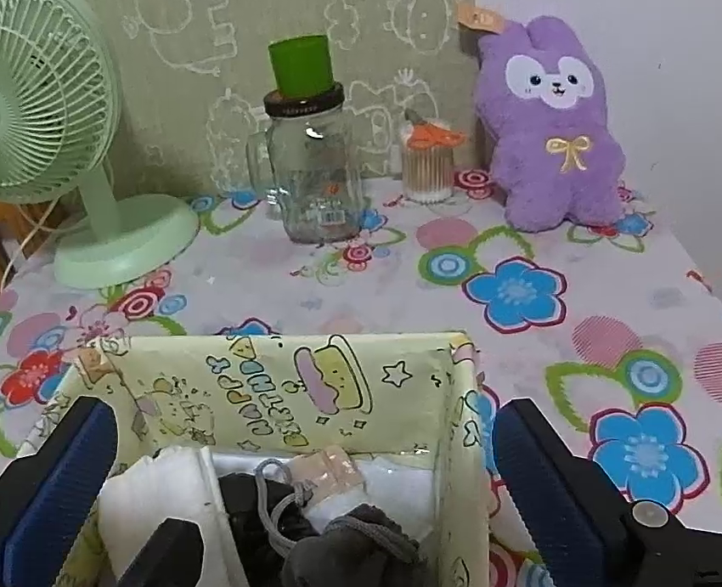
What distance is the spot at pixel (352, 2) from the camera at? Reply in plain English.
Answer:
19.2 inches.
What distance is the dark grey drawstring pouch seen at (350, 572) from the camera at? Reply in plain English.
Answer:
7.1 inches.
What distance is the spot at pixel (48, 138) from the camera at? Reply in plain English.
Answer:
13.8 inches.
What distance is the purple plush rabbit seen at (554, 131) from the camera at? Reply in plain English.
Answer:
17.2 inches.
